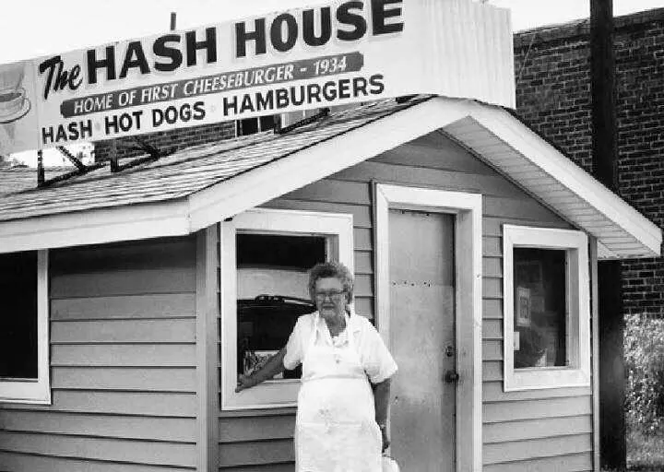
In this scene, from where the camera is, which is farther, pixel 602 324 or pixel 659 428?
pixel 659 428

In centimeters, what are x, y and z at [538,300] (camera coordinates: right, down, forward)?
(171, 54, 1103)

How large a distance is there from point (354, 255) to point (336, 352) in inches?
62.6

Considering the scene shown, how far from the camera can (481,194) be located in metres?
10.3

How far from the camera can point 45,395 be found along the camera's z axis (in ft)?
30.6

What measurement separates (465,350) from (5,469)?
353 cm

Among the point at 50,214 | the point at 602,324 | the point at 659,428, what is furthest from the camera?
the point at 659,428

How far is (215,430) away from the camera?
8148mm

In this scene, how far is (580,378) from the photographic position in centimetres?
1122

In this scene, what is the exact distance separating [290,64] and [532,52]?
29.0 feet

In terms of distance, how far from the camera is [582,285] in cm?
1130

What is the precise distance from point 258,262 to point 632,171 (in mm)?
9592

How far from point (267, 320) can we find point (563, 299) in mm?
3481

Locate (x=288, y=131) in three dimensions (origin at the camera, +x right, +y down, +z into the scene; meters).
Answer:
(-0.33, -0.79, 10.01)

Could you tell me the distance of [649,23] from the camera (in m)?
16.9

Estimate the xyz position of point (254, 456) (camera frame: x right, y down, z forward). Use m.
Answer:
(-0.49, 1.40, 8.42)

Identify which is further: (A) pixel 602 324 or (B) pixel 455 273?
(A) pixel 602 324

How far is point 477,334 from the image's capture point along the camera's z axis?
10117mm

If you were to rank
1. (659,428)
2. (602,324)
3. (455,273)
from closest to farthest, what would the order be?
(455,273) → (602,324) → (659,428)

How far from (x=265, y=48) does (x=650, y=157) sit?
329 inches

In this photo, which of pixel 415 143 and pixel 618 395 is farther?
pixel 618 395

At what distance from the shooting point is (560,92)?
58.6ft

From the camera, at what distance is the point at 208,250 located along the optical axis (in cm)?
823
